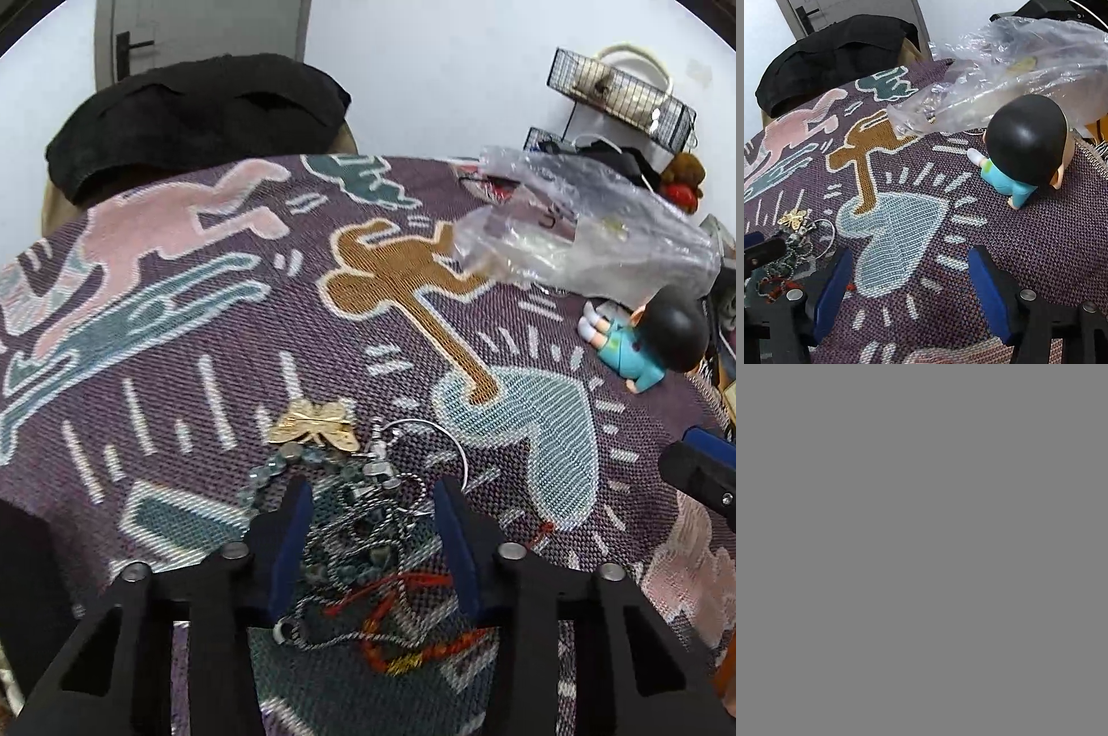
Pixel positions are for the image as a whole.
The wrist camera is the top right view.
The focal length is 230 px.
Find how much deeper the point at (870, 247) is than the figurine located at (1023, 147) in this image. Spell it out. Six centimetres.
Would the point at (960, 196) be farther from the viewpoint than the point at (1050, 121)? Yep.
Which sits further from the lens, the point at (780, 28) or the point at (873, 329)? The point at (780, 28).
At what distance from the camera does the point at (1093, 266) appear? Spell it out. Thirteen centimetres.
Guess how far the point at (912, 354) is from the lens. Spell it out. Twelve centimetres.
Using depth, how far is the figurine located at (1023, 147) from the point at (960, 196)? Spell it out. Nine centimetres.
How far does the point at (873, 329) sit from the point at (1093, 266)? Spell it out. Seventeen centimetres.
